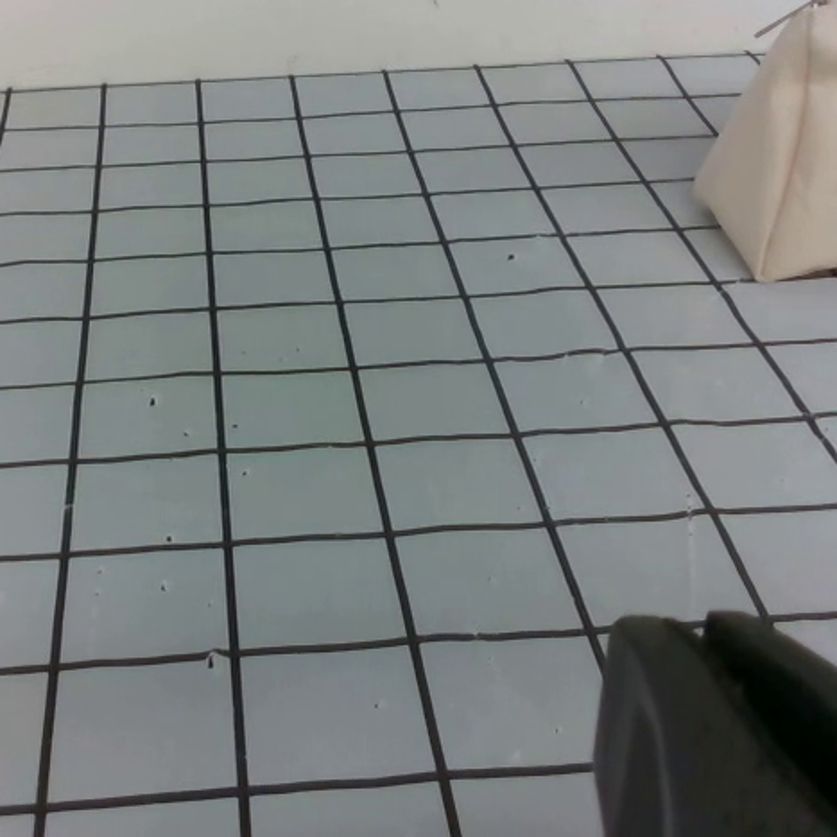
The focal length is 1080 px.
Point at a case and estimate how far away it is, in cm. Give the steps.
Location: (785, 153)
Edge pixels: (767, 52), (767, 280)
Span in pixels = 280 - 52 = 228 px
True span ≈ 10.6 cm
Distance = focal length * true span / span in pixels = 1080 * 10.6 / 228 = 50.2 cm
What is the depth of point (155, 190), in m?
0.607
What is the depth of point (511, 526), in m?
0.410
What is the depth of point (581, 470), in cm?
43.3
